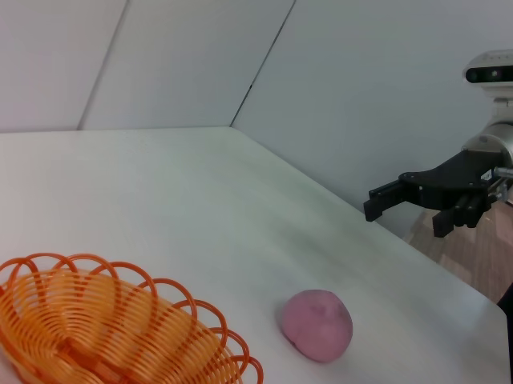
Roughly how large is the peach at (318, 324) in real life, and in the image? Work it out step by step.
True size ≈ 6.3 cm
Edges: (291, 297), (345, 350)
Size in pixels = √((345 − 291)² + (350 − 297)²) = 76 px
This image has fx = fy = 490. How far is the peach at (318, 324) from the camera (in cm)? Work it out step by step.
Depth = focal length × true size / size in pixels = 490 × 6.3 / 76 = 40.6 cm
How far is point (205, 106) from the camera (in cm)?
81.6
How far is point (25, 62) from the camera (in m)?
0.48
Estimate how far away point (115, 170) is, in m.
0.57
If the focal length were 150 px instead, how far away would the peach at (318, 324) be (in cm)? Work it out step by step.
Depth = focal length × true size / size in pixels = 150 × 6.3 / 76 = 12.4 cm
